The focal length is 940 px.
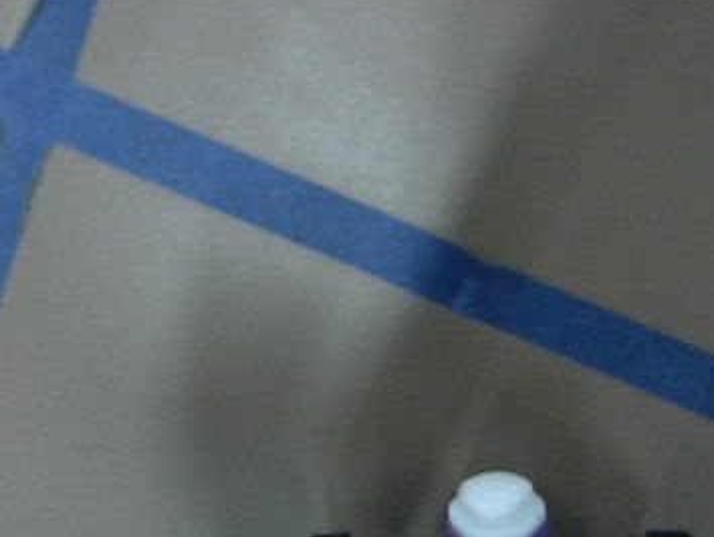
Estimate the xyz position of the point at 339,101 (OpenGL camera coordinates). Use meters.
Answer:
(-0.002, 0.025, -0.138)

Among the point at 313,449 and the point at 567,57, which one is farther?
the point at 313,449

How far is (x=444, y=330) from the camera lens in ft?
0.480

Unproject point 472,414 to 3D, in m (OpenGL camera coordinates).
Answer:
(0.019, -0.024, -0.150)

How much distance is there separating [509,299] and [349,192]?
0.097 ft

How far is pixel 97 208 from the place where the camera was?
0.146 m

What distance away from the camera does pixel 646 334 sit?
0.470ft

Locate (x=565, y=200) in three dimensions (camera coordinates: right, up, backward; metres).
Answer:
(0.031, 0.010, -0.139)

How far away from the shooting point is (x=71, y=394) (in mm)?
155

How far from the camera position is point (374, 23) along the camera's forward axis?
134 millimetres

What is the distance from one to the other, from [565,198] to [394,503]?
0.058 meters

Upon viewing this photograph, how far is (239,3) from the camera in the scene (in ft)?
0.443

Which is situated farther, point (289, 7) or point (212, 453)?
point (212, 453)

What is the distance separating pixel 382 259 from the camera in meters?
0.144

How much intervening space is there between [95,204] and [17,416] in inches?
1.53

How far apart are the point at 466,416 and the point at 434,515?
0.019 m

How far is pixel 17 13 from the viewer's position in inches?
5.45

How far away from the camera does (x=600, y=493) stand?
0.152m

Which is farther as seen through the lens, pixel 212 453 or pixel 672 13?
pixel 212 453

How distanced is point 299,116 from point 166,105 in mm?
20

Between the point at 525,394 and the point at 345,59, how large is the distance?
59 mm
